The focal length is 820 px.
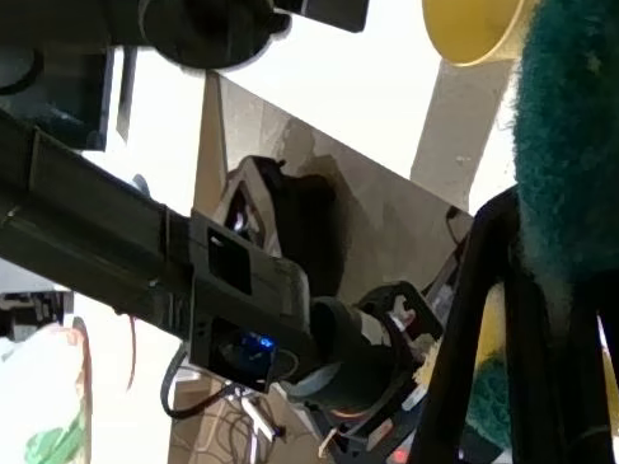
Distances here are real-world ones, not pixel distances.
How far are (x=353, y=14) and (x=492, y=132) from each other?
0.243 meters

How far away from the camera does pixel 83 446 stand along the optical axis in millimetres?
1698

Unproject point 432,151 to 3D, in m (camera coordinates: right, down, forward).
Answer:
(0.101, -0.065, 0.656)

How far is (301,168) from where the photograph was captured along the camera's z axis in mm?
2722

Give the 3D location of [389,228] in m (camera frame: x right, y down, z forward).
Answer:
(0.229, -0.010, 2.278)

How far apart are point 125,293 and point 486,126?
0.275 meters

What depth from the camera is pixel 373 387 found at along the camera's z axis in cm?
67.2

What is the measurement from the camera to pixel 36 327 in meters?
1.909

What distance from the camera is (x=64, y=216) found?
0.507 m

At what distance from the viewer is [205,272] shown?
57.1cm

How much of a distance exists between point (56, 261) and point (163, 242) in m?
0.069

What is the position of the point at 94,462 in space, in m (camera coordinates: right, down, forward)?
(-0.407, 0.450, 1.682)

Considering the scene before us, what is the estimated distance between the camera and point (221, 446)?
3347 mm

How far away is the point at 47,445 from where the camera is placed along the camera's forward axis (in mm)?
1673

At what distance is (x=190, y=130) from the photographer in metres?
1.257
